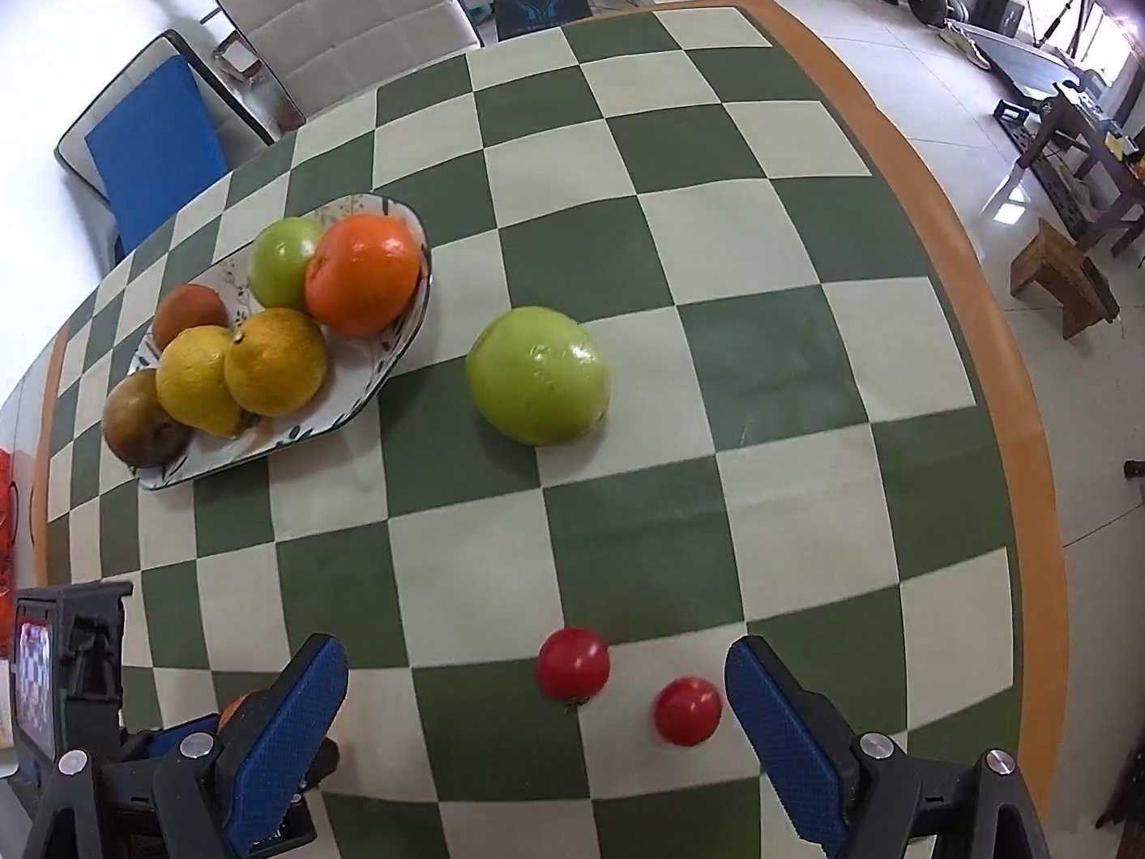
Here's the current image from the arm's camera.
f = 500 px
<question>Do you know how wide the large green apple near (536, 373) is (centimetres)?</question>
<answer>5.4 cm</answer>
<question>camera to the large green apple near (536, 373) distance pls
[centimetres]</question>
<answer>18.8 cm</answer>
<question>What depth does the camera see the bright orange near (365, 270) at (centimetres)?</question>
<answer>20.0 cm</answer>
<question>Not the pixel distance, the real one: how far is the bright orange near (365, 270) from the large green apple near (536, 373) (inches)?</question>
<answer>3.8 in</answer>
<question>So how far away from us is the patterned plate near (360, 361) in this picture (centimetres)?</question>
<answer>24.7 cm</answer>
